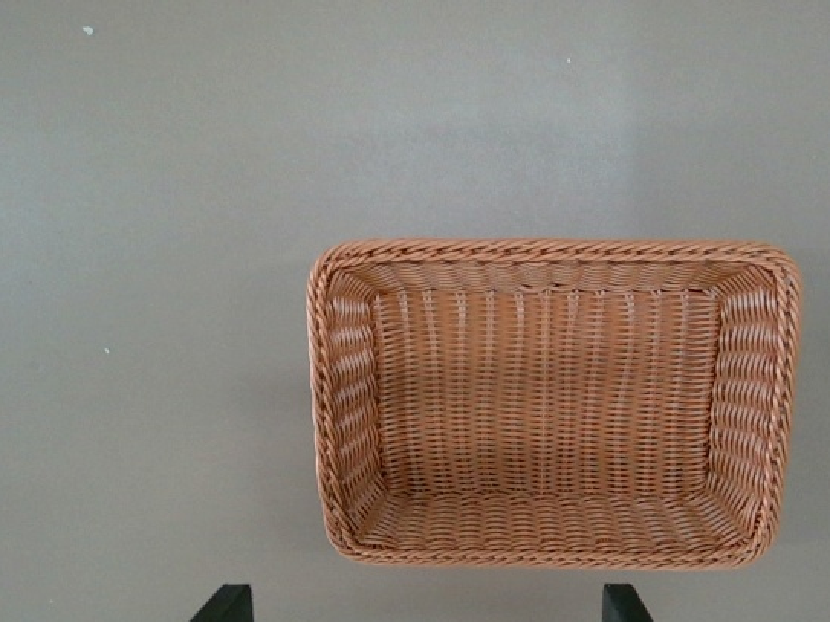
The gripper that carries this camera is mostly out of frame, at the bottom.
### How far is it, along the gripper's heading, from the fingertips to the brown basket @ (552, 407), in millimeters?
320

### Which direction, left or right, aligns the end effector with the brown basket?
right

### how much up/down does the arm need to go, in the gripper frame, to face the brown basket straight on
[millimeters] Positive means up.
7

